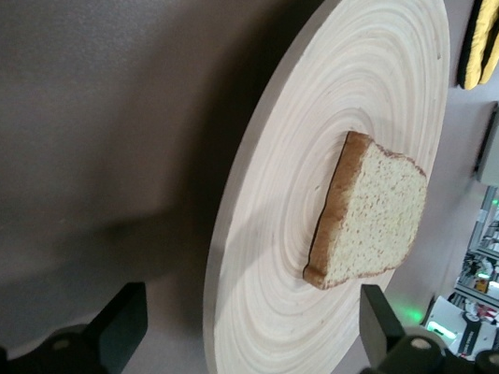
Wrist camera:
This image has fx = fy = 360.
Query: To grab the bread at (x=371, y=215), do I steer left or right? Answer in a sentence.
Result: With the gripper as reference, the bread at (x=371, y=215) sits to the right.
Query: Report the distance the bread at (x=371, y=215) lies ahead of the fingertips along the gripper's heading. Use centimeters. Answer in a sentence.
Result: The along-axis distance from the fingertips to the bread at (x=371, y=215) works out to 13 cm.
